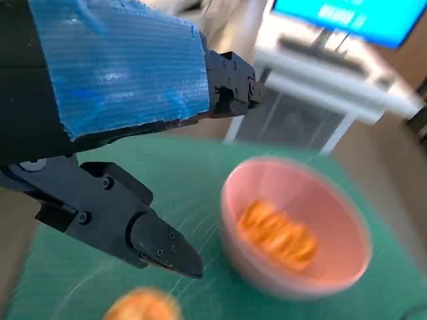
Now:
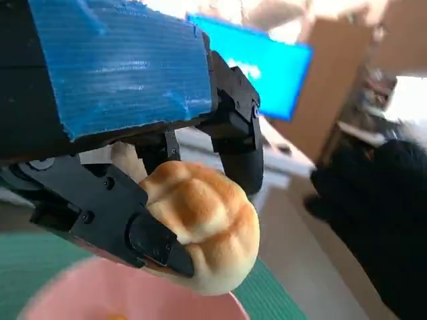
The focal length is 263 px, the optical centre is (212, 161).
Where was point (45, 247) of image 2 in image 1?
[184, 148]
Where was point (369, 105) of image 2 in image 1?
out of view
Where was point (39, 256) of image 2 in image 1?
[182, 154]
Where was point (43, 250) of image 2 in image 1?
[184, 150]
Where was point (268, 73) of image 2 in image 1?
out of view
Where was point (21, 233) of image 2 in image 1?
[166, 136]
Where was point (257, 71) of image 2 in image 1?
out of view
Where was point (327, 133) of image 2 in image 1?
out of view
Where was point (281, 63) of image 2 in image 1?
out of view
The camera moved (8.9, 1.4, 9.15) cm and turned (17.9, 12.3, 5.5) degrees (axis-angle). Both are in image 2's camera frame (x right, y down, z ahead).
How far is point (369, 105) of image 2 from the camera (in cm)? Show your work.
Same point in image 1: out of view, so can't triangulate
Depth ≈ 309.3 cm
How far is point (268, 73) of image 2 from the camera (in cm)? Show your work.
Same point in image 1: out of view, so can't triangulate
Depth ≈ 118.3 cm
